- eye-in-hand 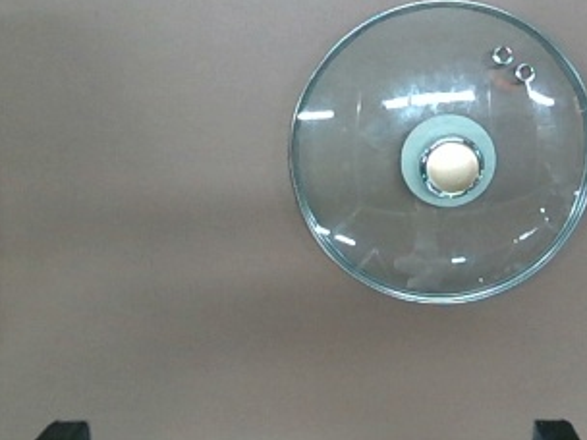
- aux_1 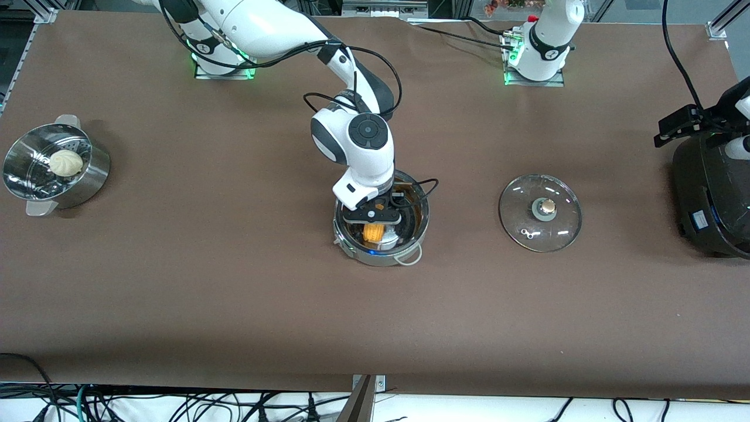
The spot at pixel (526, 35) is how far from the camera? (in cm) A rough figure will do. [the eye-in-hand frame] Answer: The range from the camera to the spot at pixel (526, 35) is 55 centimetres.
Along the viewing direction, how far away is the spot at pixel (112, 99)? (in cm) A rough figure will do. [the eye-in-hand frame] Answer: The spot at pixel (112, 99) sits 59 centimetres from the camera.
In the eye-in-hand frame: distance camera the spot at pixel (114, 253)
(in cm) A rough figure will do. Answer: From where the picture was taken, the spot at pixel (114, 253) is about 62 centimetres away.
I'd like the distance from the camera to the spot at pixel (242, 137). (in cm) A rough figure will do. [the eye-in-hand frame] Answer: The spot at pixel (242, 137) has a depth from the camera of 59 centimetres.
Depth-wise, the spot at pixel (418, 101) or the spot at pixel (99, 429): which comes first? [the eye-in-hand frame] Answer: Comparing the spot at pixel (418, 101) and the spot at pixel (99, 429), the smaller distance from the camera belongs to the spot at pixel (418, 101).
